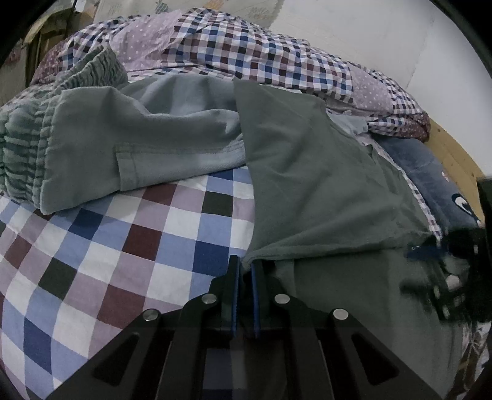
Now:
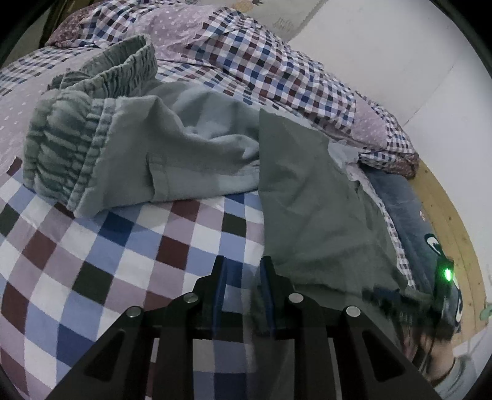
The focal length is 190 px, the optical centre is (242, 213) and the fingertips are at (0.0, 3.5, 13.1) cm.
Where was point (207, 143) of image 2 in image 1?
[172, 120]
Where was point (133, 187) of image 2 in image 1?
[101, 179]
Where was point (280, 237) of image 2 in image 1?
[275, 211]
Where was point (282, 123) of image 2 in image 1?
[260, 87]
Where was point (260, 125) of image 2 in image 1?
[235, 93]
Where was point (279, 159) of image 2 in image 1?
[263, 122]
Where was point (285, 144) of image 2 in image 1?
[268, 107]
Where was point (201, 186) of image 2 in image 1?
[177, 167]
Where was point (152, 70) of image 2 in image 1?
[118, 74]
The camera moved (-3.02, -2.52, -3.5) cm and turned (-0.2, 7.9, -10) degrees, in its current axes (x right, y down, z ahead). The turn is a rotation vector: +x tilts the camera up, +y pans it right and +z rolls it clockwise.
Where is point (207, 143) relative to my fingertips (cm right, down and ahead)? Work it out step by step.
Match in image 1: (172, 120)
Lens distortion: too large to triangulate
Depth ≈ 17.2 cm
Right of the camera ≈ -3.4 cm
Down from the camera ≈ -6.7 cm
Offset = (right, down, depth) - fingertips = (-3.4, -6.7, 17.2) - (0.0, 3.5, 13.1) = (-3.4, -10.2, 4.1) cm
Between the fingers? no
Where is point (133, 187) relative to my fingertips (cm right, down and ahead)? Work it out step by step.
Match in image 1: (101, 179)
Lens distortion: too large to triangulate
Depth ≈ 13.4 cm
Right of the camera ≈ -8.7 cm
Down from the camera ≈ -2.1 cm
Offset = (right, down, depth) - fingertips = (-8.7, -2.1, 13.4) - (0.0, 3.5, 13.1) = (-8.7, -5.6, 0.3) cm
Between the fingers? no
